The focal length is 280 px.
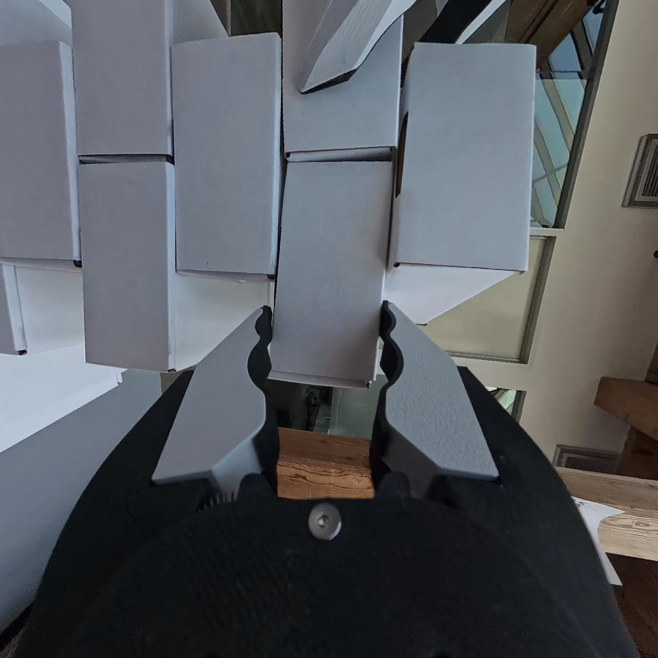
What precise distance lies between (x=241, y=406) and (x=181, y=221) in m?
0.11

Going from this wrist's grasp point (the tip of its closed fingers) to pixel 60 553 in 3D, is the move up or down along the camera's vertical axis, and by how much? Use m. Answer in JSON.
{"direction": "down", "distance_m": 0.054}

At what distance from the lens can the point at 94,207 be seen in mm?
142

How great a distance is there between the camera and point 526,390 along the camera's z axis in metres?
2.12

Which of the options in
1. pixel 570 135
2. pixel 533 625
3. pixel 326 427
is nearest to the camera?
pixel 533 625

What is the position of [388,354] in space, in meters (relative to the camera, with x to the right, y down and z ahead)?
(0.022, 0.009, 0.104)

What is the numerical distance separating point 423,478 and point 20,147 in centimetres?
23.9

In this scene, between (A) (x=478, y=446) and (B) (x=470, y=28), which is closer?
(A) (x=478, y=446)

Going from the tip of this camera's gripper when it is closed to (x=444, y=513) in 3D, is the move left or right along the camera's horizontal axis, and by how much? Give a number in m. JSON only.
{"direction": "right", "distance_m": 0.023}

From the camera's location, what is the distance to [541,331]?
2.02m

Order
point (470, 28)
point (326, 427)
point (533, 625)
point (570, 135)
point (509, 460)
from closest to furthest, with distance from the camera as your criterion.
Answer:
point (533, 625), point (509, 460), point (470, 28), point (570, 135), point (326, 427)

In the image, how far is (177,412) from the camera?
7.6cm

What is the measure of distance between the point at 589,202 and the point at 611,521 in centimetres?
193.0

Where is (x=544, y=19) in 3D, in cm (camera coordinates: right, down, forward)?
(300.3, -432.8, 385.4)

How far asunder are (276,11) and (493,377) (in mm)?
3982

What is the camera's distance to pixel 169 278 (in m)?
0.14

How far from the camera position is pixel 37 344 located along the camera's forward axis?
178 millimetres

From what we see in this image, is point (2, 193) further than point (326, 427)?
No

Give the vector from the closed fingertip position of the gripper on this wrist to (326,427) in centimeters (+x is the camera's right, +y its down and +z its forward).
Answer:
(-2.3, 97.3, 252.7)

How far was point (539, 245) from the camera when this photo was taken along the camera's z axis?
197.8cm

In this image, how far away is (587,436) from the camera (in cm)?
211.6

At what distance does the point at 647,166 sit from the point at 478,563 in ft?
9.12

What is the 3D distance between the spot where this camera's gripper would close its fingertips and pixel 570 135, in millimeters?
2675

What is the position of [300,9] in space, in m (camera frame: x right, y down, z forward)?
(-0.012, -0.136, 0.118)

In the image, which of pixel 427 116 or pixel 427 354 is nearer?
pixel 427 354

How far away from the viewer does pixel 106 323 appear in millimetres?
149

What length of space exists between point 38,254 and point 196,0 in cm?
15.9
